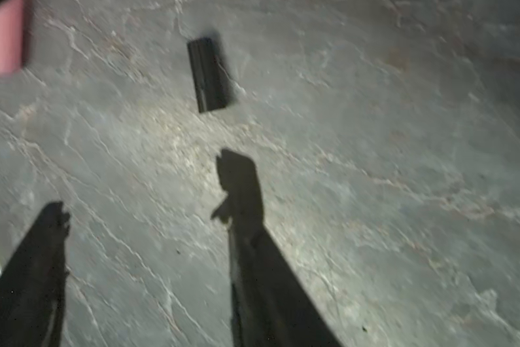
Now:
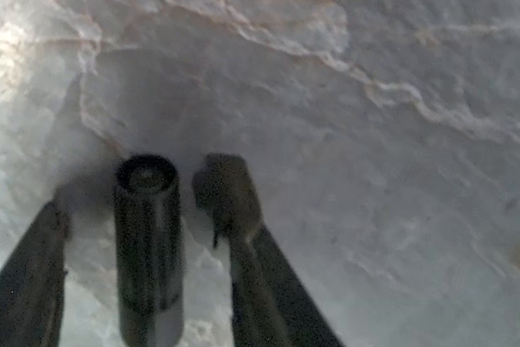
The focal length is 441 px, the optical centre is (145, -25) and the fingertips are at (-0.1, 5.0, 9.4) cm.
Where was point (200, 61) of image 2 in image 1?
out of view
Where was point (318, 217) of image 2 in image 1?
[279, 56]
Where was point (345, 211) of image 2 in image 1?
[290, 51]
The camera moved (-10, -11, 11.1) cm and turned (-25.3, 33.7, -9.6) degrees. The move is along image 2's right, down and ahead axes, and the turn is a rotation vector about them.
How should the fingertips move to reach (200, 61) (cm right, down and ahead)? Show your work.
In image 1: out of view, so can't triangulate
Depth ≈ 8.8 cm
Right of the camera = (x − centre x) × depth / focal length = (200 − 145) × 8.8 / 441 = 1.1 cm
Down from the camera = (y − centre y) × depth / focal length = (61 − (-25)) × 8.8 / 441 = 1.7 cm
From the fingertips = (right, down, depth) − fingertips = (1.1, 1.7, 8.8) − (-0.1, 5.0, 9.4) = (1.2, -3.3, -0.6) cm
Between the fingers? no
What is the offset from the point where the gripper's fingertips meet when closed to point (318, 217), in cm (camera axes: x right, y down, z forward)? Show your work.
In image 1: (279, 56)
Lens distortion: small
Without the rotation = (279, 56) rotated by (25.3, -33.7, 9.6) degrees = (10, -149)
Parallax in y = -149 − 217 = -366 px
Pixels from centre = -149 − (-25) = -124 px
Depth = (focal length × move down − pixels from centre × move ahead) / parallax = (441 × (-11) − (-124) × 11.1) / (-366) = (-4851 − (-1376.4)) / (-366) = -3474.6 / (-366) = 9.5 cm
Right of the camera ≈ 3.7 cm
Down from the camera ≈ 4.9 cm
From the fingertips = (right, down, depth) − fingertips = (3.7, 4.9, 9.5) − (-0.1, 5.0, 9.4) = (3.8, -0.1, 0.1) cm
Between the fingers? maybe
